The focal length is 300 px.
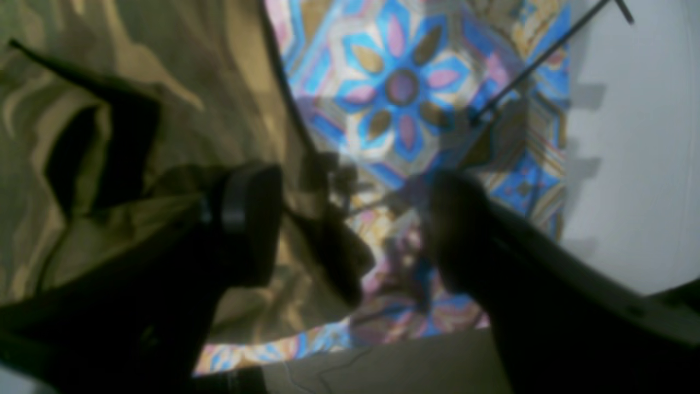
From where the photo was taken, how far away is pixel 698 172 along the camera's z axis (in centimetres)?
17.5

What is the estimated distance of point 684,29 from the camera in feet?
0.497

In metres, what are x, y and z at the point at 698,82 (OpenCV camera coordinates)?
(0.191, -0.063, 0.160)

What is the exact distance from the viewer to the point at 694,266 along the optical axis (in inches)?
7.58

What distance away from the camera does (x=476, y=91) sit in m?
0.156

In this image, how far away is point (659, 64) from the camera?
156mm

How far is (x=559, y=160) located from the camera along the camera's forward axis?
169mm

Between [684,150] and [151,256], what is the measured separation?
10.37 inches

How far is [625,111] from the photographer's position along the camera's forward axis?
0.535 ft

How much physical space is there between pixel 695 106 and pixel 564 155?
78mm

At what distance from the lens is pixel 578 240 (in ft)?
0.605

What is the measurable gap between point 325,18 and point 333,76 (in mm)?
26

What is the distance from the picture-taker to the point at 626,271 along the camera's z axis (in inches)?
7.54

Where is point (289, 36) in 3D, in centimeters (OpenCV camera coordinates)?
(-3.0, -7.7, 14.4)

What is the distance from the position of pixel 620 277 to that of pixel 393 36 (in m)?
0.208

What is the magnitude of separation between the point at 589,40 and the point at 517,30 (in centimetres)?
3.9

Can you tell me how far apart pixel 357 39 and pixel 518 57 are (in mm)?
82

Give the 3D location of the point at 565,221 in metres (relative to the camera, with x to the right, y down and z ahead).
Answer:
(0.130, 0.015, 0.181)
